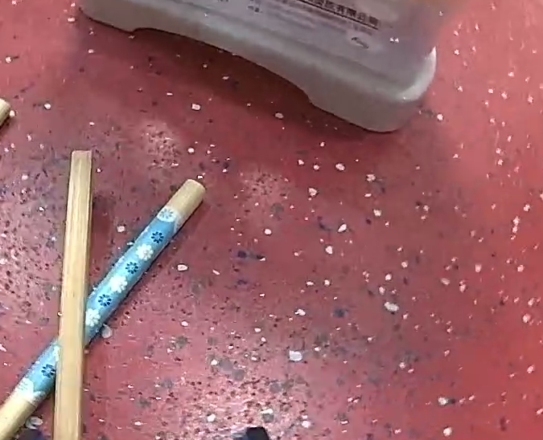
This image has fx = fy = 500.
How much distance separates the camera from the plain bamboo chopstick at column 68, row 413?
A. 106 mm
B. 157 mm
A.

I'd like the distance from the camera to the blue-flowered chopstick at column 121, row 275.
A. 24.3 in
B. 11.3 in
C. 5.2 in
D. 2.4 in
C.

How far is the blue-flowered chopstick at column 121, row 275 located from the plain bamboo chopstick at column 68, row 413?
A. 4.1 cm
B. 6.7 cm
A.

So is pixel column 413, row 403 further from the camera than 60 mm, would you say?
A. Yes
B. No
A.

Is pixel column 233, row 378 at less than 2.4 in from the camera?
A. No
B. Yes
A.

